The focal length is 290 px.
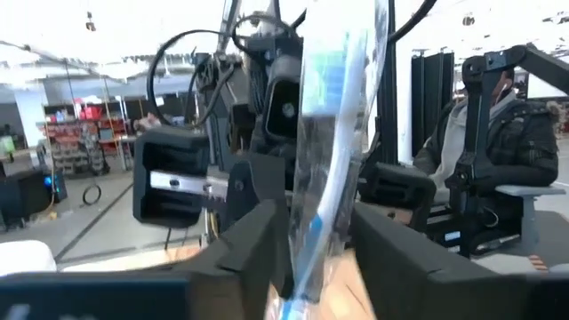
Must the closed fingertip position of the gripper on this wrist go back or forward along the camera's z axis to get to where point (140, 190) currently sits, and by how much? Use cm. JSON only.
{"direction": "forward", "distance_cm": 6.9}

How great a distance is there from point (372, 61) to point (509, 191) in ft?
4.833

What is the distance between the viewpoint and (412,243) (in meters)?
0.071

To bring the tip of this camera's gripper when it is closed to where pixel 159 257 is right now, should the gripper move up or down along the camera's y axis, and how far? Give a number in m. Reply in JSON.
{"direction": "down", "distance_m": 0.190}

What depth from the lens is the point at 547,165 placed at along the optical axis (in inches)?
48.77

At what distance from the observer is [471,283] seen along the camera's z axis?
0.047 meters

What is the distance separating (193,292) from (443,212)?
867 millimetres

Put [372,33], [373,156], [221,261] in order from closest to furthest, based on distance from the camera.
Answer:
[221,261], [372,33], [373,156]

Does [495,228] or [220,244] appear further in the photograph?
[495,228]

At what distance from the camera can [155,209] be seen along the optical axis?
18.5 cm

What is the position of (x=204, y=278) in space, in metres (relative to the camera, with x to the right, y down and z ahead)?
(-0.012, 0.016, 0.040)

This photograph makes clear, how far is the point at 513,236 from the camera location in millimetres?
1347

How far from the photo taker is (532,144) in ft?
4.213

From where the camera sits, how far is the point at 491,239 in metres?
1.337

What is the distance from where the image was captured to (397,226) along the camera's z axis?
0.082 metres

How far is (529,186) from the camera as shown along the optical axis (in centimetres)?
126.0

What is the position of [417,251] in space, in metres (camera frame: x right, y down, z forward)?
(0.030, 0.021, 0.067)

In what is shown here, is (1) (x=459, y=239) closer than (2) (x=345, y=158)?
No

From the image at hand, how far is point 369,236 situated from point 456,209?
0.812 meters

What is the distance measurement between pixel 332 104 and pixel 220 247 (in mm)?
55

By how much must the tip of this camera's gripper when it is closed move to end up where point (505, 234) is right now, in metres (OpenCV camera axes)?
(1.013, 0.316, 1.223)

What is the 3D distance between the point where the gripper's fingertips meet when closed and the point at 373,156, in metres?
0.553

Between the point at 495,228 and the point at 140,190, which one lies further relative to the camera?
the point at 495,228

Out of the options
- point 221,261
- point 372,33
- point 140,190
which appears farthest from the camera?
point 140,190

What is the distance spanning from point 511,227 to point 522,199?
0.138 m

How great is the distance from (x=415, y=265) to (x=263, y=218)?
0.145 ft

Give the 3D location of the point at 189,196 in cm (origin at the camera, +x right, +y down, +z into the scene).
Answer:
(-6.4, 2.2, 19.0)
